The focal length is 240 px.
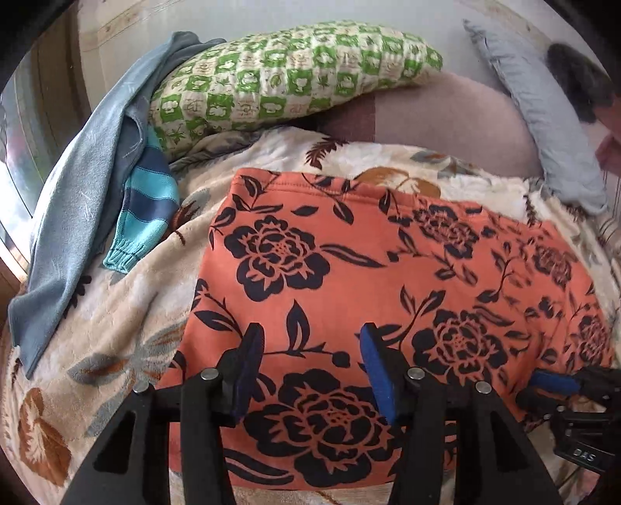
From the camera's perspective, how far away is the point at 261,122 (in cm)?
32.1

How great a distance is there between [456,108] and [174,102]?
0.50 meters

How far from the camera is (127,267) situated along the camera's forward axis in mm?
195

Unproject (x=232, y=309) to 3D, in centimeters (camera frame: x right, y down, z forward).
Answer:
(-5.2, 2.8, 15.3)

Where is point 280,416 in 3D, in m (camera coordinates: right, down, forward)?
(-0.016, 0.082, 0.113)

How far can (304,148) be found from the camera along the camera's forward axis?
345 millimetres

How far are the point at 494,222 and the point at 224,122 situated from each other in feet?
1.31

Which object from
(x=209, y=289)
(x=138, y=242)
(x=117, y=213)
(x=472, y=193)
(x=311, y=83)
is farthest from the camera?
(x=472, y=193)

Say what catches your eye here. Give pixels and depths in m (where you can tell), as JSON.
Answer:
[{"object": "green checked pillow", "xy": [287, 74], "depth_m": 0.258}, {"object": "leaf-patterned blanket", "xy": [97, 311]}, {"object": "leaf-print blanket", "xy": [117, 311], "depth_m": 0.169}, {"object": "striped sleeve", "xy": [146, 210], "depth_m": 0.246}, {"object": "orange floral garment", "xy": [349, 280], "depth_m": 0.165}]

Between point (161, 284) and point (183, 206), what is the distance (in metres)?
0.11

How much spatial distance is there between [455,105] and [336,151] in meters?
0.29

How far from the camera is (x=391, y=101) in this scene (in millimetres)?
342

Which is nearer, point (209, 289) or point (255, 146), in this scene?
point (209, 289)

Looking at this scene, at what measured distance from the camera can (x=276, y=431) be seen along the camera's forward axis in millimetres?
107

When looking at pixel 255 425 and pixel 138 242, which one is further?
pixel 138 242

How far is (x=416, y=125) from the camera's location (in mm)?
361

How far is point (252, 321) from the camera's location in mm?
149

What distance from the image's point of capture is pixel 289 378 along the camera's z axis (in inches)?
5.11
